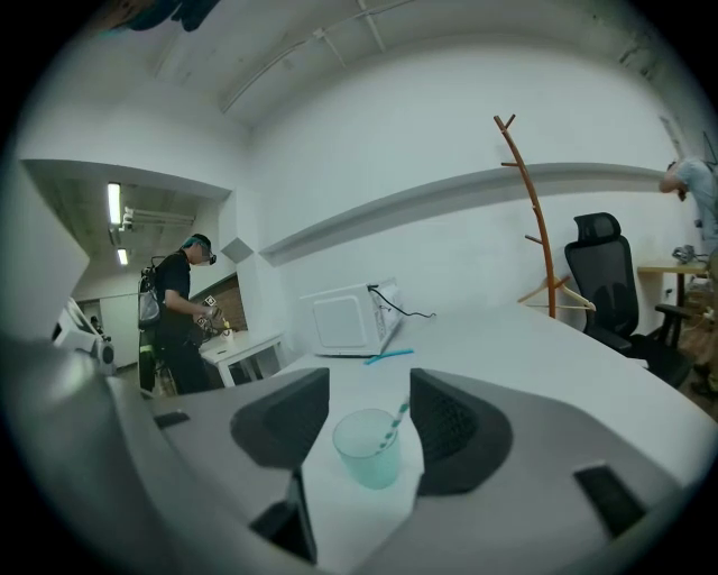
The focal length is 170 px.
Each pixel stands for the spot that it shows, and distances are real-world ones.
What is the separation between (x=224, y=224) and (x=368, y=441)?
6.570 feet

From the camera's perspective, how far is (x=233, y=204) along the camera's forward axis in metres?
1.29

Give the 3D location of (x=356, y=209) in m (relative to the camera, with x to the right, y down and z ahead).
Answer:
(-0.037, -0.500, 1.055)

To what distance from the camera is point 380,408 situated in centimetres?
31.2

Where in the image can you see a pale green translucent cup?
(368,448)

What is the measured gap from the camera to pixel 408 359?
0.50 m

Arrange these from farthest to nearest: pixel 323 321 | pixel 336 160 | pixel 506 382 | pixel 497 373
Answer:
pixel 336 160 > pixel 323 321 > pixel 497 373 > pixel 506 382

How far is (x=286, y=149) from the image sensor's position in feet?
4.00

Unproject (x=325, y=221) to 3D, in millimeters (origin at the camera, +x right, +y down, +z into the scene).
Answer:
(-259, -460, 1162)

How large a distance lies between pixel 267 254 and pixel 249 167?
1044 mm

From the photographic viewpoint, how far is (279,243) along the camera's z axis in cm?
135.9

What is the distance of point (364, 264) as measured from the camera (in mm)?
1202

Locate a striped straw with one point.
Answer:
(396, 422)

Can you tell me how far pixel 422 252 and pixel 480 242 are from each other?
1.206 ft

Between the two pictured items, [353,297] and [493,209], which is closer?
[353,297]

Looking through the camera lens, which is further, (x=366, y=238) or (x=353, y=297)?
(x=366, y=238)

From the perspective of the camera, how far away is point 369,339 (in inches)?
21.38

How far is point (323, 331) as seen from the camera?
2.002 ft

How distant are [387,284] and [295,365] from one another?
0.51 meters
